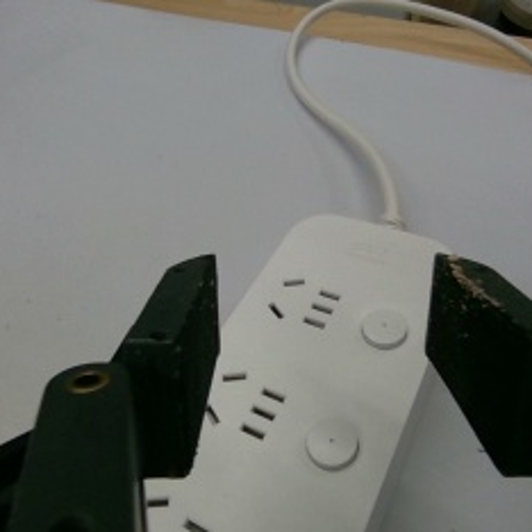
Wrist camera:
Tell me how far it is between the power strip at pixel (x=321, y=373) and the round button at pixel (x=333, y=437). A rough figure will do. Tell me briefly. About 2 cm, straight-line.
